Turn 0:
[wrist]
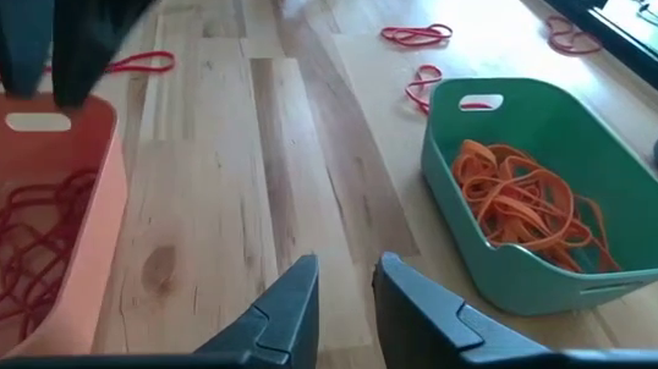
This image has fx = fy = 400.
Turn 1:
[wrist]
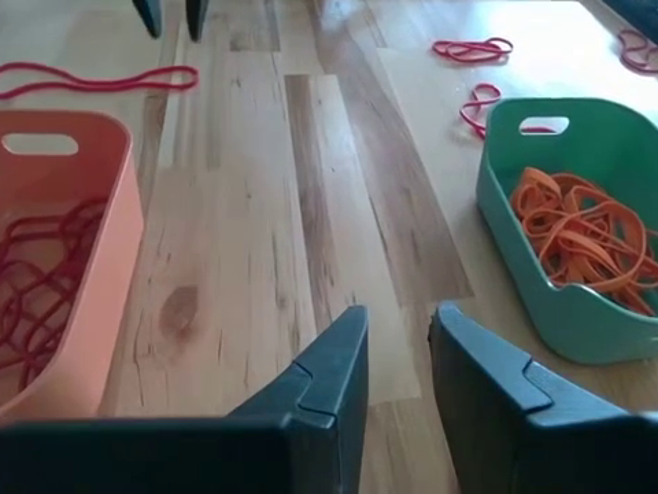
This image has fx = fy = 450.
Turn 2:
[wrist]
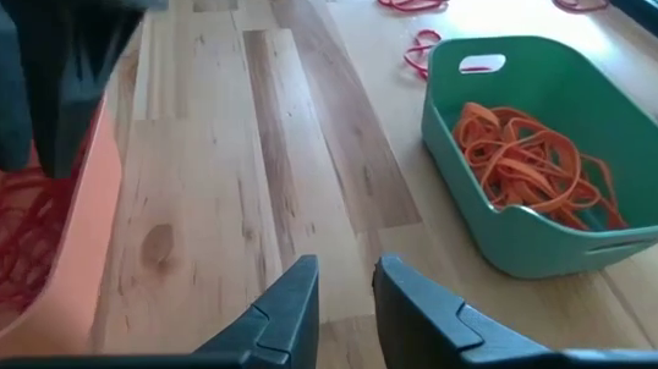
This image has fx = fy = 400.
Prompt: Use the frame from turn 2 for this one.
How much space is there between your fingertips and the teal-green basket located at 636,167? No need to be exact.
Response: 21 centimetres

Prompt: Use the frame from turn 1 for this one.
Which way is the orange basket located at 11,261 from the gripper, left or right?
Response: Left

